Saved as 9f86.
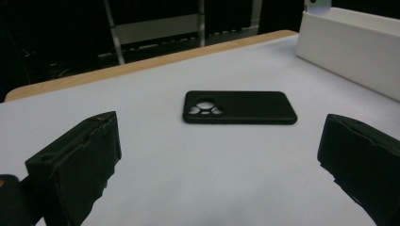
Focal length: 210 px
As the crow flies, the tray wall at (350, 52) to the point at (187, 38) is 206 cm.
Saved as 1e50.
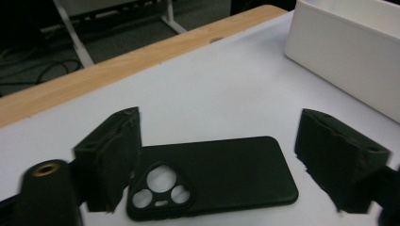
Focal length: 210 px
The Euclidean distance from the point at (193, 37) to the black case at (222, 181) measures 34 cm.
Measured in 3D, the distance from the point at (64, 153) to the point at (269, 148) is 23 cm.
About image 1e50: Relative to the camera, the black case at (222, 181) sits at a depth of 20 cm.
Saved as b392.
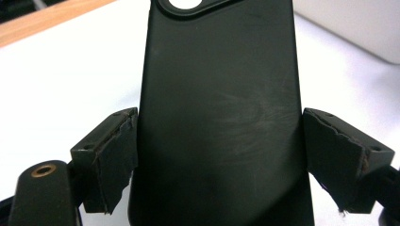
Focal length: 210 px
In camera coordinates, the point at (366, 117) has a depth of 21 cm.
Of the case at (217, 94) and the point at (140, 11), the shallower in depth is the case at (217, 94).
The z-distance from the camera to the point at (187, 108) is 10 cm.
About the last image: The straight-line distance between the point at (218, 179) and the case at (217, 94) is 4 cm.
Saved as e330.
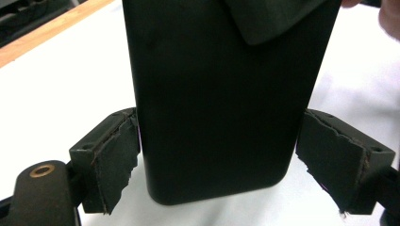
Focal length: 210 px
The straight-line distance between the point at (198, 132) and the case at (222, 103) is 2 cm.
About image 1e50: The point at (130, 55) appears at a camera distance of 40 cm.
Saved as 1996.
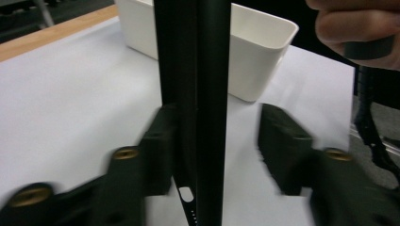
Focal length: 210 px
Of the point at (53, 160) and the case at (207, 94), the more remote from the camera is the point at (53, 160).
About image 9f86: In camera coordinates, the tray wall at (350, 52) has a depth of 36 cm.
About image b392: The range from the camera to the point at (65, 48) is 27 cm.
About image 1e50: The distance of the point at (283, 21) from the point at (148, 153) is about 42 cm.
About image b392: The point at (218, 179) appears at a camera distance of 9 cm.
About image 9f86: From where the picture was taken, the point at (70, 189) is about 6 cm away.
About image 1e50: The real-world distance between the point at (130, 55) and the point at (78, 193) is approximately 38 cm.
